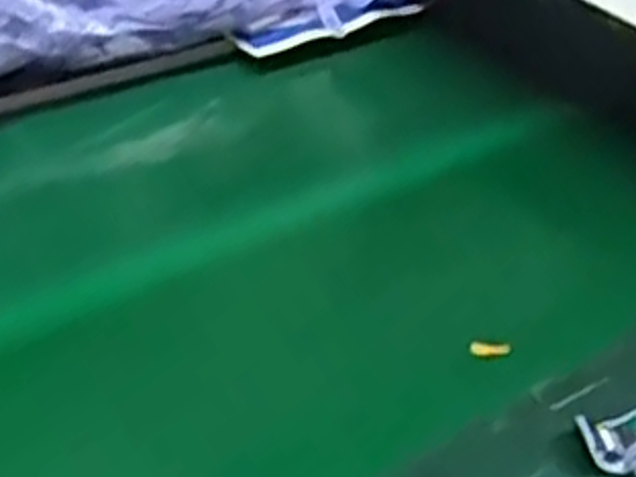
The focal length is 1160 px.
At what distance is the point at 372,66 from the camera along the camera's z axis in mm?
1053

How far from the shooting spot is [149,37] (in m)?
0.84

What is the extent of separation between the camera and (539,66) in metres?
0.90

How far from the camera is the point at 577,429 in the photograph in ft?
1.86

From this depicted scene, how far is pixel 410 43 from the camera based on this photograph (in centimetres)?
100.4

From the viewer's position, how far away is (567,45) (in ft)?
2.81

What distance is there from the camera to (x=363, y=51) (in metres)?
1.05

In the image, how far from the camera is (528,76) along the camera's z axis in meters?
0.92

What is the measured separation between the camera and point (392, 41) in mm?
1020
